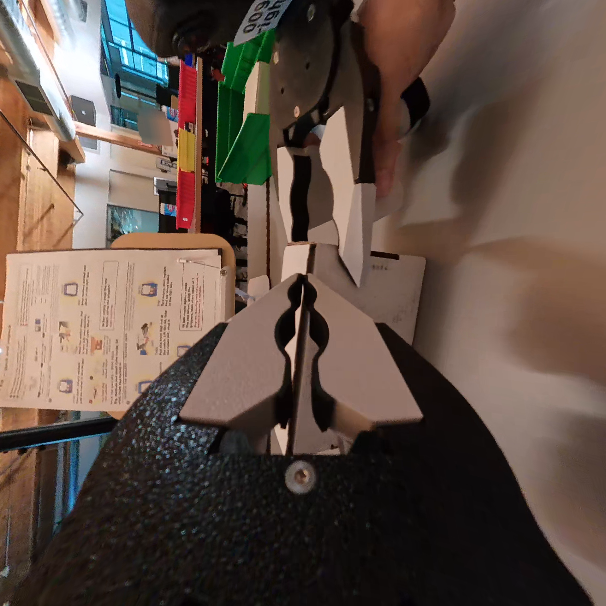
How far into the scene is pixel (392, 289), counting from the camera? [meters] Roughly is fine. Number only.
0.19
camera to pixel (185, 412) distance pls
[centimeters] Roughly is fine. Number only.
7
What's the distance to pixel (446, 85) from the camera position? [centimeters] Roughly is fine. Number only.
20
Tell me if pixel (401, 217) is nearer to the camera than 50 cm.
yes
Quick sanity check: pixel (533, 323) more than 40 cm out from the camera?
no
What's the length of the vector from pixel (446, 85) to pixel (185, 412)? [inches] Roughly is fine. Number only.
11
